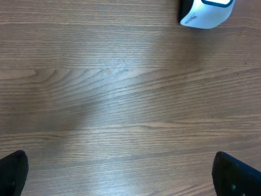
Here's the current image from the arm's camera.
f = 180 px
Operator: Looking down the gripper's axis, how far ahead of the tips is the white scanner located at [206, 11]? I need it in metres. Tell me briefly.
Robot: 0.314m from the fingertips.
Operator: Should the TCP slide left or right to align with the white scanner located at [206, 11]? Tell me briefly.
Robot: The answer is right.
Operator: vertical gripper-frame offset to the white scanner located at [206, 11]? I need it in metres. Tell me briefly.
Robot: 0.074m up relative to the gripper axis.
